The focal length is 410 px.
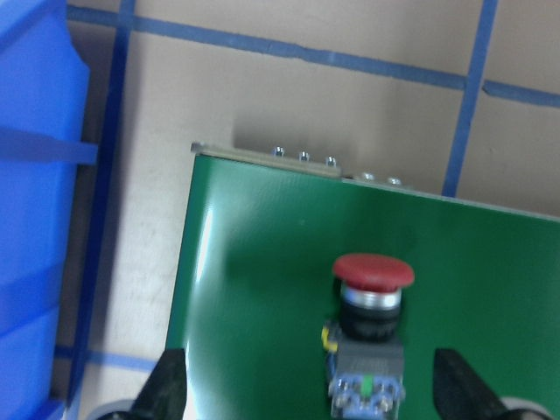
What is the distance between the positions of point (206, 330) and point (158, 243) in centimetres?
8.9

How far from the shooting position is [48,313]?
27.5 centimetres

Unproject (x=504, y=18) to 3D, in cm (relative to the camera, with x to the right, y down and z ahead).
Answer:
(14.9, -13.0, 27.1)

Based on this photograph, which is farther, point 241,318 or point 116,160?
point 116,160

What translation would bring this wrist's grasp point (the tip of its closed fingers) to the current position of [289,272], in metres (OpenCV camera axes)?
(-0.009, -0.024, 0.061)

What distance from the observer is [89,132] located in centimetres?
27.9

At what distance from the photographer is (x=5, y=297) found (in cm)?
22.4

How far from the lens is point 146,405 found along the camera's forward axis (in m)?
0.110

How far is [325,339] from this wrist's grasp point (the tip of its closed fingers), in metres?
0.062

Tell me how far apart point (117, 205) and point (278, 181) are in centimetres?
13.4

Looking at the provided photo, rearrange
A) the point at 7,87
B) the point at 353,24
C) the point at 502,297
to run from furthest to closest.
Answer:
the point at 353,24 > the point at 502,297 > the point at 7,87

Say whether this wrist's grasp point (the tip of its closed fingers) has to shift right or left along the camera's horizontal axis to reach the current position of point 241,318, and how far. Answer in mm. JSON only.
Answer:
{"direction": "left", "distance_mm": 35}

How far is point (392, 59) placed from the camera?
274mm

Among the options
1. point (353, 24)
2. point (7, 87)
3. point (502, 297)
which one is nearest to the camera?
point (7, 87)

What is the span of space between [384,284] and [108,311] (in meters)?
0.200

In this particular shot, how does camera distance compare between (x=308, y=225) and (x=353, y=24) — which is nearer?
(x=308, y=225)

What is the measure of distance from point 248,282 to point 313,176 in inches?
2.66

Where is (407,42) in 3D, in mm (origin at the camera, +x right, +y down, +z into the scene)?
(84, -114, 273)

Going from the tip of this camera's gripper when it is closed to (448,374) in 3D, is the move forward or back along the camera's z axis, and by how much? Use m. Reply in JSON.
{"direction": "back", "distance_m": 0.028}

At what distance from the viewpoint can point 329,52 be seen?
0.899ft

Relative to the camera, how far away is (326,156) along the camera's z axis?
0.281 meters

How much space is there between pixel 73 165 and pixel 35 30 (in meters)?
0.092

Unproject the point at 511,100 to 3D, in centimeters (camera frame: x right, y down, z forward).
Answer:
(15.6, -7.6, 27.6)

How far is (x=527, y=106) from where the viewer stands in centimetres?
27.7

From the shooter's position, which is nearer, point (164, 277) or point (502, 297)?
point (502, 297)

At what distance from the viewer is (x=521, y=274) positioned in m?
0.221

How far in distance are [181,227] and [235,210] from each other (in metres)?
0.084
